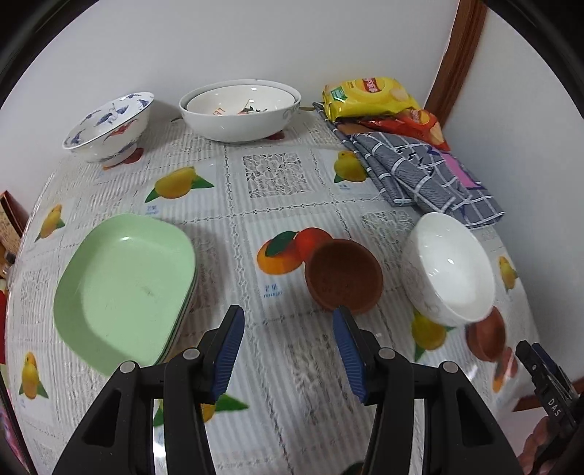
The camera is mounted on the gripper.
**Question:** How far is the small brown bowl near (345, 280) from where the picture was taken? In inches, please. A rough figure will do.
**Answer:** 8 inches.

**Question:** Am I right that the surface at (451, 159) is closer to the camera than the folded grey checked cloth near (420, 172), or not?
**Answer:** No.

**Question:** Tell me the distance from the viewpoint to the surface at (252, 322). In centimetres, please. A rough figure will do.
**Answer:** 18 centimetres.

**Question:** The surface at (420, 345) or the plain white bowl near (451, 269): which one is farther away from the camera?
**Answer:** The plain white bowl near (451, 269).

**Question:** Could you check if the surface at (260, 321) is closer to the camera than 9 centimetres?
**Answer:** No.

